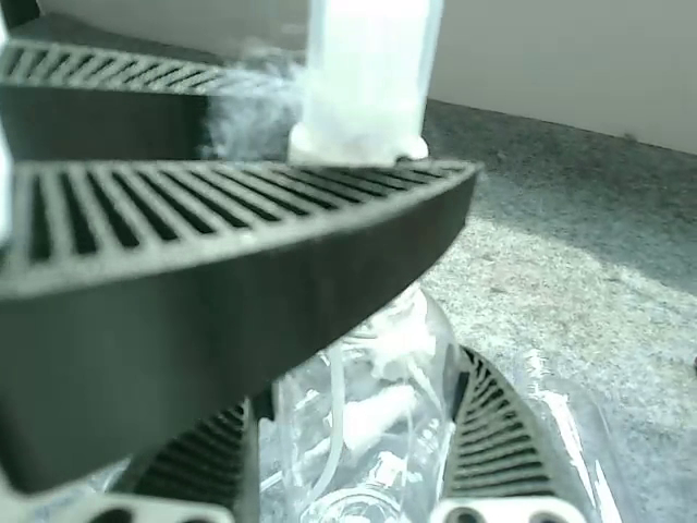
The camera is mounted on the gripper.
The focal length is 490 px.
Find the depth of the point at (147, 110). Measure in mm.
81 millimeters
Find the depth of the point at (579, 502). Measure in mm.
79 millimeters
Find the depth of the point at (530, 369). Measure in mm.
246 millimeters
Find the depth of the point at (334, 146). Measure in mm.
79 millimeters
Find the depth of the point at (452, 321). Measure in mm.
269 millimeters
